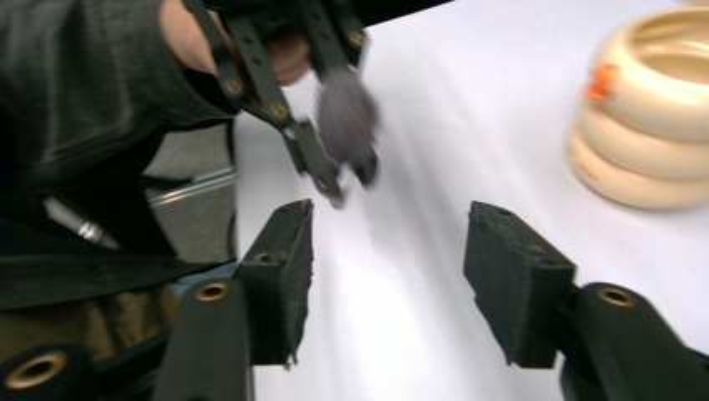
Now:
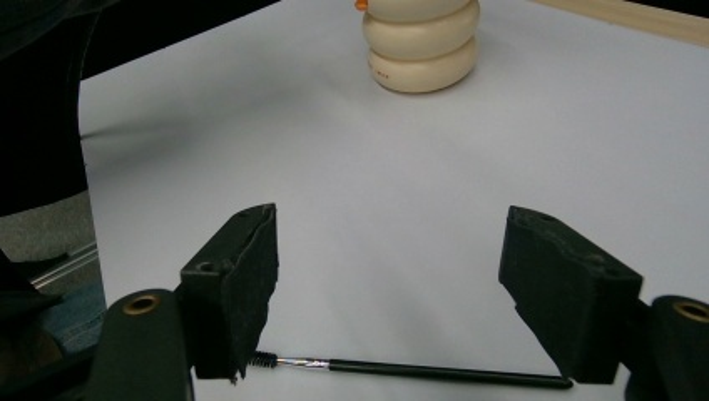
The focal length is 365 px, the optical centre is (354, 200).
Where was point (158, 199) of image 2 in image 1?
hidden
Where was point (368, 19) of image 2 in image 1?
[598, 110]
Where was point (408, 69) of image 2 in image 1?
[627, 178]
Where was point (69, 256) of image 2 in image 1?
[193, 180]
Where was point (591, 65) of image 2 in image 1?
out of view
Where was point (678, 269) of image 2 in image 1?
out of view
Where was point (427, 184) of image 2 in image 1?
hidden
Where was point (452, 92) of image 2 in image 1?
[675, 214]
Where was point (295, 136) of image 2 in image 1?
[456, 213]
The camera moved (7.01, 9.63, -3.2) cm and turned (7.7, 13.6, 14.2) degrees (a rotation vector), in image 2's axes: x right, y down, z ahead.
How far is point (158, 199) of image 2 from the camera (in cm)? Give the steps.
In image 1: hidden, so can't triangulate
Estimated depth ≈ 30.7 cm
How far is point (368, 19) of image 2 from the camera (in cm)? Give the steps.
In image 1: (598, 110)
Lens distortion: small
Corrected for the turn = (598, 110) rotated by (-7.7, -13.6, -14.2) degrees = (465, 128)
Shift in y = 128 - 19 = 109 px
Pixels from centre = 128 - 200 = -72 px
Depth = (focal length * move down - pixels from centre * move ahead) / shift = (365 * 9.63 - (-72) * (-3.2)) / 109 = (3514.95 - 230.4) / 109 = 3284.55 / 109 = 30.1 cm
